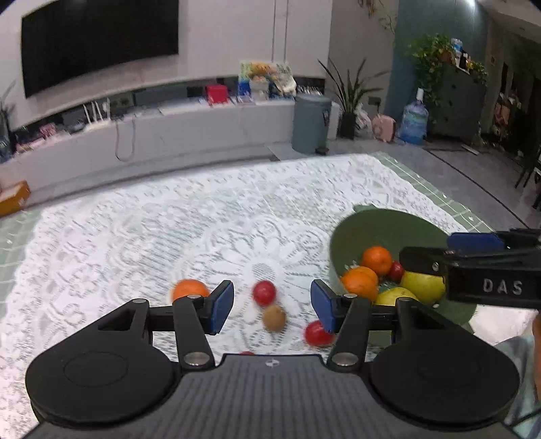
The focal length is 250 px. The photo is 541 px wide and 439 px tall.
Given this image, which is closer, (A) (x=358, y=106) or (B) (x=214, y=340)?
(B) (x=214, y=340)

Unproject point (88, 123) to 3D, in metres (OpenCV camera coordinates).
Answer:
(-1.307, -0.735, 1.344)

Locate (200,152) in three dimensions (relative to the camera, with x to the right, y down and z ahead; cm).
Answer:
(-49.0, -50.8, 165.3)

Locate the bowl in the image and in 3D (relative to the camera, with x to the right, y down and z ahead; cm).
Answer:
(389, 224), at (16.7, -0.2, 33.1)

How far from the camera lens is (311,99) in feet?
4.861

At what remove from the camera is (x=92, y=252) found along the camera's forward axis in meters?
0.343

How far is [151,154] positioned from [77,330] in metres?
1.531

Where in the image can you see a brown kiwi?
[273, 317]

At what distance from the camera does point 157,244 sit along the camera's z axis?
0.369 meters

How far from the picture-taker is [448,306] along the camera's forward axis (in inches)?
10.22

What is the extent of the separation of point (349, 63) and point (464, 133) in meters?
1.958

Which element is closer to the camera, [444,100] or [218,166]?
[218,166]

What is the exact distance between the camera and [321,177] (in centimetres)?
56.3

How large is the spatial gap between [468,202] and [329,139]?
47.74 inches

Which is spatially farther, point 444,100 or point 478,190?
point 444,100

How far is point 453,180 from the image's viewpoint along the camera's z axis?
1628 mm

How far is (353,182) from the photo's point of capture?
0.555 meters

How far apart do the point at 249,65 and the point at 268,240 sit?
1.712 metres

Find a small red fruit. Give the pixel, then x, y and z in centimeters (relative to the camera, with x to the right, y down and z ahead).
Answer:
[394,270], at (17.1, 6.3, 31.8)

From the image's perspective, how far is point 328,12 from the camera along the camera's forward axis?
1472 millimetres
